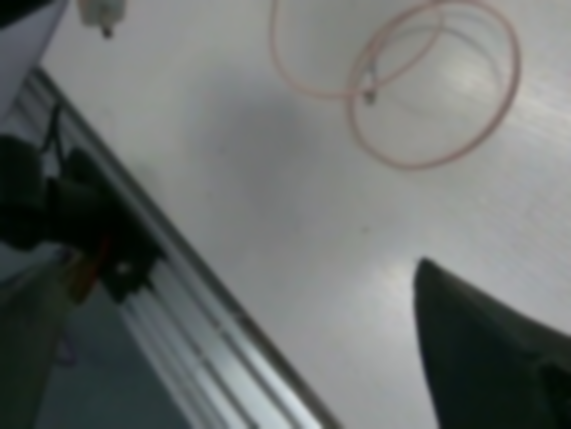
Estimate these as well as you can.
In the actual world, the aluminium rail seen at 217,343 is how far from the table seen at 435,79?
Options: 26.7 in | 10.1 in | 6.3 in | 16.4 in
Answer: 10.1 in
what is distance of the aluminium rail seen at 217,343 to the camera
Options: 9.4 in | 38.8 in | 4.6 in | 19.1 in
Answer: 19.1 in
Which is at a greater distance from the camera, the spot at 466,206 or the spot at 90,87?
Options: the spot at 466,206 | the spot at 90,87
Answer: the spot at 90,87
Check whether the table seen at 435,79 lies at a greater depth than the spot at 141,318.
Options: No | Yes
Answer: No
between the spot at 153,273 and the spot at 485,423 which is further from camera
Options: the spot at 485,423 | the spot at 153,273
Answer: the spot at 153,273
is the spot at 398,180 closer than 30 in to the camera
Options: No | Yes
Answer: Yes
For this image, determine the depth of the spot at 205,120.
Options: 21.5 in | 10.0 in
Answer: 21.5 in
